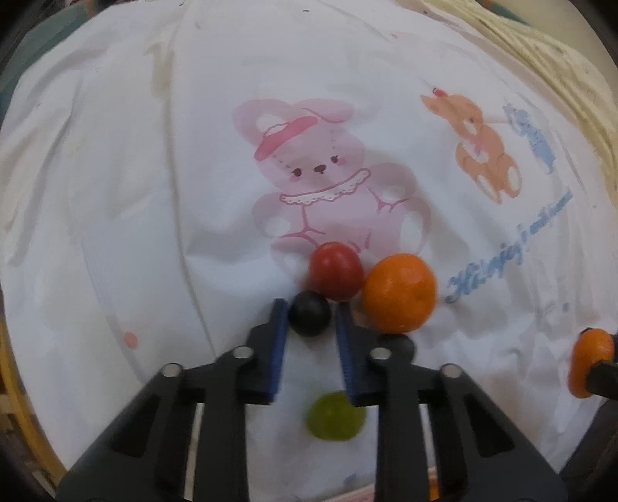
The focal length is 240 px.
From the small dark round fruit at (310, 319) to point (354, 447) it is 9.0 centimeters.
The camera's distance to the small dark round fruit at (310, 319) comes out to 11.9 centimeters.
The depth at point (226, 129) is 15.3 centimeters.
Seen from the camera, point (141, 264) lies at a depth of 11.2 centimeters.
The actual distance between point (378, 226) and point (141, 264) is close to 14.6 centimeters.
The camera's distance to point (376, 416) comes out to 11.3 centimeters.
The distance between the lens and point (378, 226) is 14.5 centimeters.
